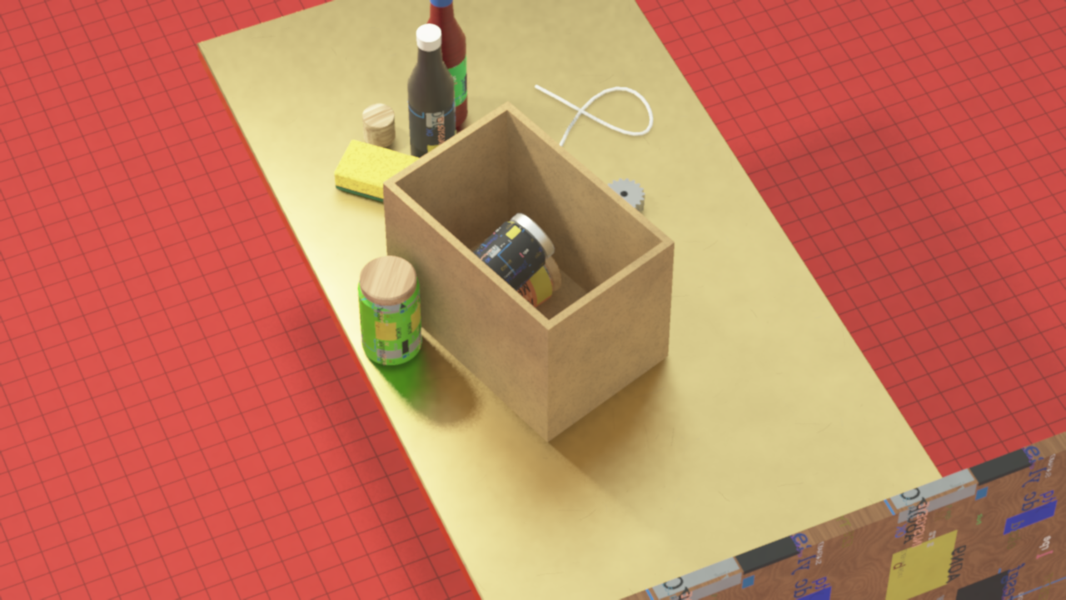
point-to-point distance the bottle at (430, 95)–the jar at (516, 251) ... 0.9 feet.
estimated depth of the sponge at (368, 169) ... 12.8 feet.
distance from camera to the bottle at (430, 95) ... 12.6 feet.
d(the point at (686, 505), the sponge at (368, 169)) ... 2.1 feet.
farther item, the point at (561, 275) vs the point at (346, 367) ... The point at (346, 367).
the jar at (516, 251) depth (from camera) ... 12.0 feet.
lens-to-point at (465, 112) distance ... 13.1 feet.
